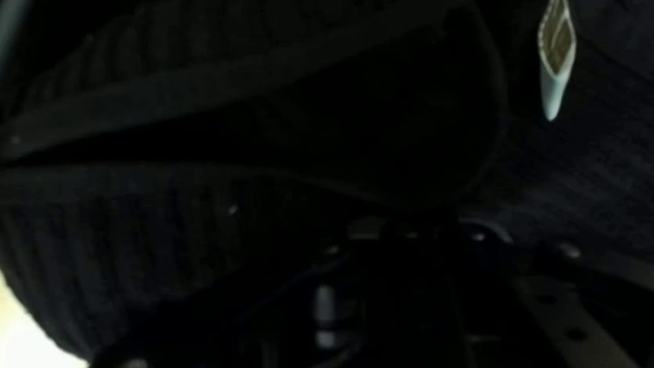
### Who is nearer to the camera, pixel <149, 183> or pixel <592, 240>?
pixel <149, 183>

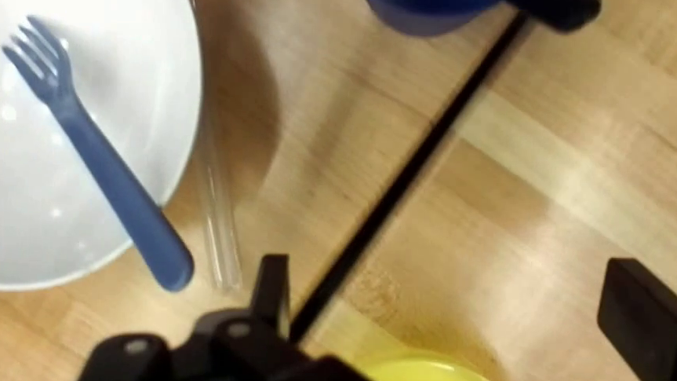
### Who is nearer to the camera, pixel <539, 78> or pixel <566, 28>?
pixel <566, 28>

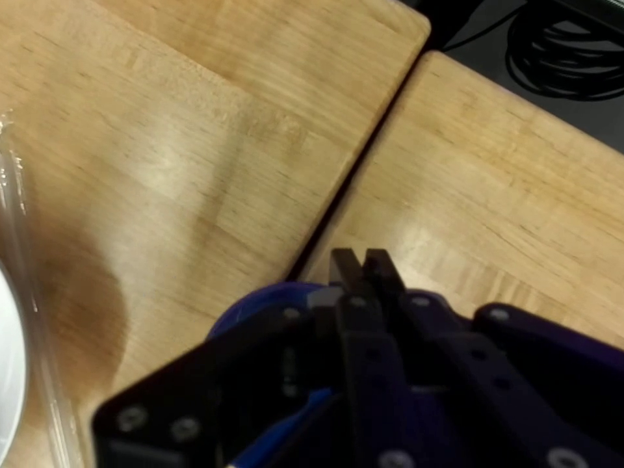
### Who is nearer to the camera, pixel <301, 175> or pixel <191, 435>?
pixel <191, 435>

